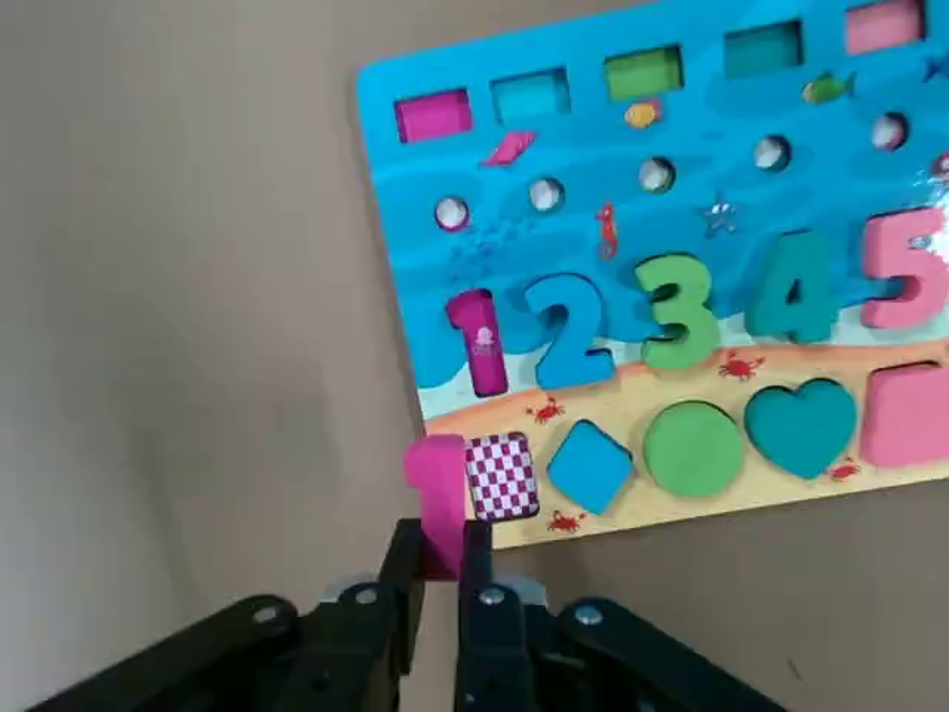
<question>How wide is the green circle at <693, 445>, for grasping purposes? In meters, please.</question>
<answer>0.035 metres</answer>
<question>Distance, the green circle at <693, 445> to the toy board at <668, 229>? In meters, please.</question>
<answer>0.076 metres</answer>
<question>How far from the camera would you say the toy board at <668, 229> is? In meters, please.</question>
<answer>0.195 metres</answer>
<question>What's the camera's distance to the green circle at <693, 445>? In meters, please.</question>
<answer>0.203 metres</answer>
